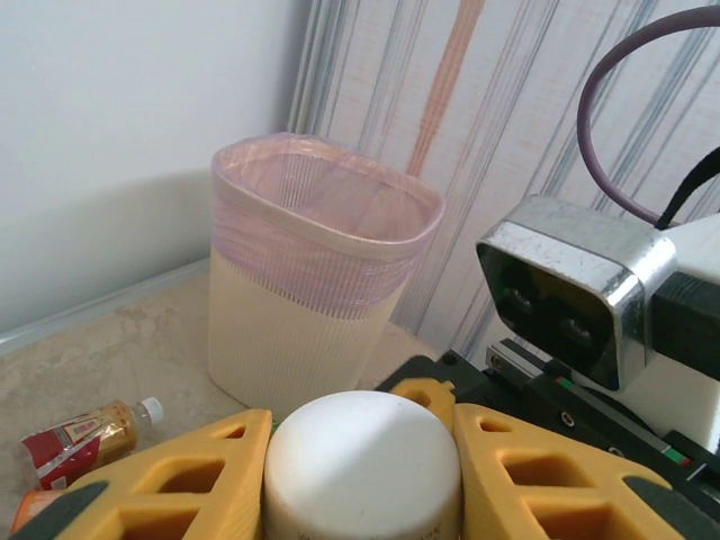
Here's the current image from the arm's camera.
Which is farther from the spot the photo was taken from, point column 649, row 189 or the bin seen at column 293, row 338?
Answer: Comparing point column 649, row 189 with the bin seen at column 293, row 338, the object at greater depth is point column 649, row 189.
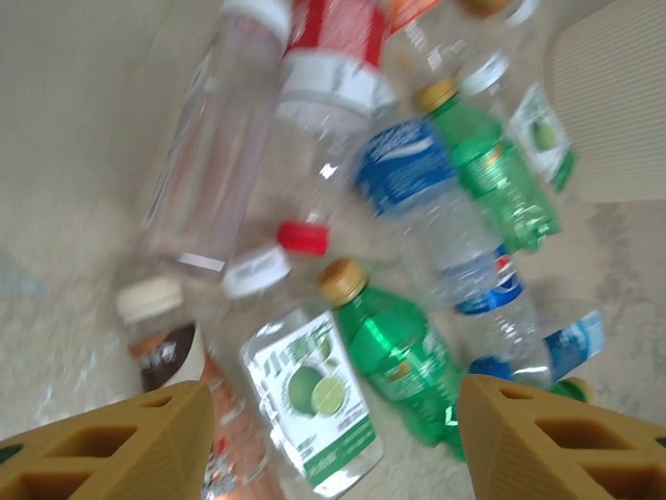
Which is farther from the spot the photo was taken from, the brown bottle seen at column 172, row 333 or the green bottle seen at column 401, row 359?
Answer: Comparing the brown bottle seen at column 172, row 333 with the green bottle seen at column 401, row 359, the object at greater depth is the green bottle.
